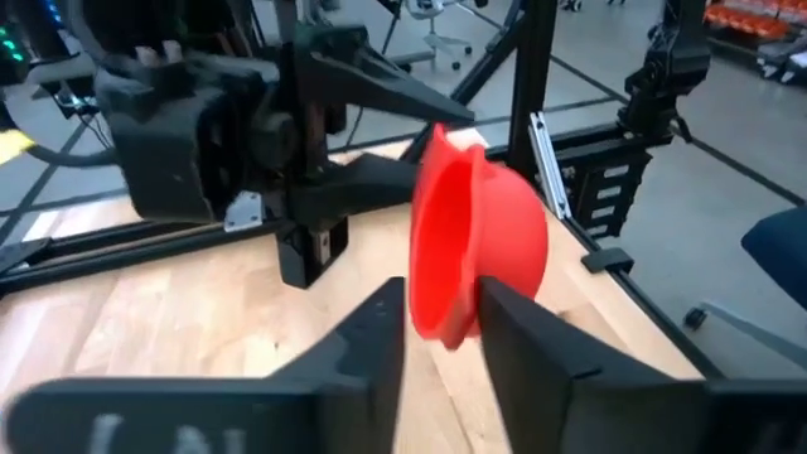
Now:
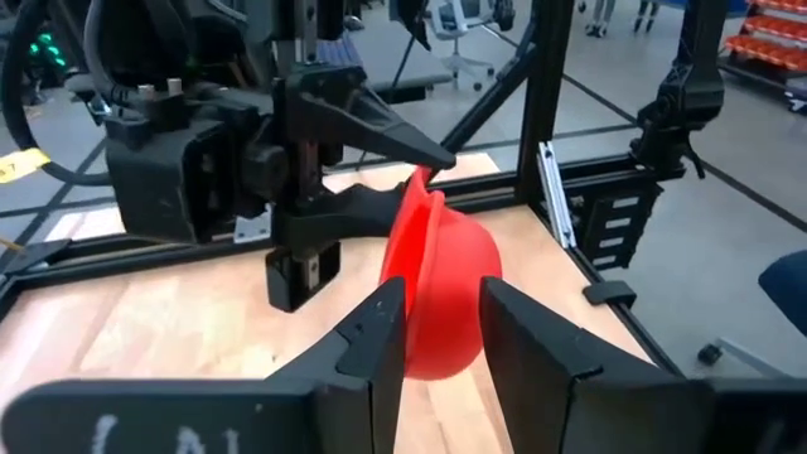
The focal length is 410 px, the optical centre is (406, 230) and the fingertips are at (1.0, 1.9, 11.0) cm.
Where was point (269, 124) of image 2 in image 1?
[274, 91]
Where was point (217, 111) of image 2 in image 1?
[220, 79]
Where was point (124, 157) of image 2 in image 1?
[131, 129]
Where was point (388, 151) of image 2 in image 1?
[401, 109]
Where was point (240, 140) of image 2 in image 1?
[244, 111]
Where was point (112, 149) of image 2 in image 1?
[117, 122]
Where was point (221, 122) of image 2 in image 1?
[225, 90]
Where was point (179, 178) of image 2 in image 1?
[193, 149]
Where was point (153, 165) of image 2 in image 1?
[163, 136]
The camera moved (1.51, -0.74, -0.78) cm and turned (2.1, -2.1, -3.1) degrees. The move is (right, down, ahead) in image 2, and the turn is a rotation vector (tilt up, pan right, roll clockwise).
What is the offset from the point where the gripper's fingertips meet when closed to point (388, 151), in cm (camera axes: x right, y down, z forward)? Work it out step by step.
Same point in image 1: (401, 109)
Lens distortion: small
Corrected for the turn = (401, 109) rotated by (-2.1, 2.1, 3.1) degrees = (422, 125)
Disparity in x = 422 - 388 = 34 px
Pixels from centre = 422 - 406 = 16 px
Depth = (focal length * move right - pixels from centre * move ahead) / disparity = (410 * 1.51 - 16 * (-0.78)) / 34 = (619.1 - (-12.48)) / 34 = 631.58 / 34 = 18.6 cm
Right of the camera = (x - centre x) * depth / focal length = (388 - 406) * 18.6 / 410 = -0.8 cm
Down from the camera = (y - centre y) * depth / focal length = (151 - 230) * 18.6 / 410 = -3.6 cm
Offset = (right, down, depth) - fingertips = (-0.8, -3.6, 18.6) - (1.0, 1.9, 11.0) = (-1.8, -5.5, 7.6) cm
Between the fingers? no
